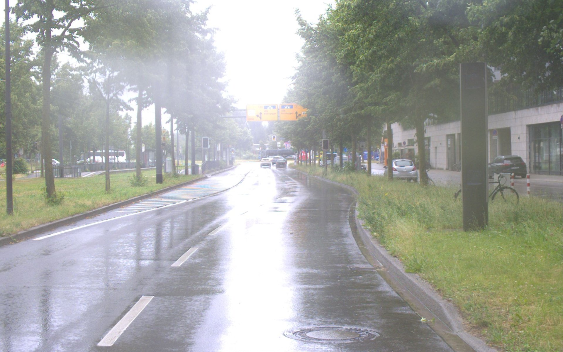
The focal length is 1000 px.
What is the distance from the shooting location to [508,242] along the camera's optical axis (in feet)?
50.0

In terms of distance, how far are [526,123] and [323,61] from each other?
2364cm

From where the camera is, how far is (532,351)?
6.45 meters

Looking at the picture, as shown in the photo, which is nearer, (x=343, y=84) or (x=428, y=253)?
(x=428, y=253)

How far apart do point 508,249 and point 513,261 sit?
185cm

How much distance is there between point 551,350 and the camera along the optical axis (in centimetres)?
736

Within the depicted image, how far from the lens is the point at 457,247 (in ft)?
47.4

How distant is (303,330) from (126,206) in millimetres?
21661

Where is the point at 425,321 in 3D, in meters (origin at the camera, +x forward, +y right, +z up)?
(9.44, 1.37, -1.39)

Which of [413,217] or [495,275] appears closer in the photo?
[495,275]

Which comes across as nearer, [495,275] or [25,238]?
[495,275]

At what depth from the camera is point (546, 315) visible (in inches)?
339

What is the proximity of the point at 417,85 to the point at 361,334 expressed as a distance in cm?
3193

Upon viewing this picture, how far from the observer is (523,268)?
11.6 metres

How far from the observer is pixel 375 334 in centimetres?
862

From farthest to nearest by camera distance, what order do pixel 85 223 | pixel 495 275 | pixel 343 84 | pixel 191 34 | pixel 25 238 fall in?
pixel 343 84
pixel 191 34
pixel 85 223
pixel 25 238
pixel 495 275

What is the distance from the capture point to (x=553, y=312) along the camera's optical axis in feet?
28.5

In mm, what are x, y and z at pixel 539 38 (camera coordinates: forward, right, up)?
(19947, 5148, 2640)

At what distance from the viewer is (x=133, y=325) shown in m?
8.96

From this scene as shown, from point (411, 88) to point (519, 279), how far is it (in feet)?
94.1

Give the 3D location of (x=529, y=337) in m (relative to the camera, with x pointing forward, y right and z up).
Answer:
(8.02, 2.00, -1.31)

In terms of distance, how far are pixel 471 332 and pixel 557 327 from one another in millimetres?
804

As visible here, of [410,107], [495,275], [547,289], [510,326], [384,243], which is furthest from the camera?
[410,107]
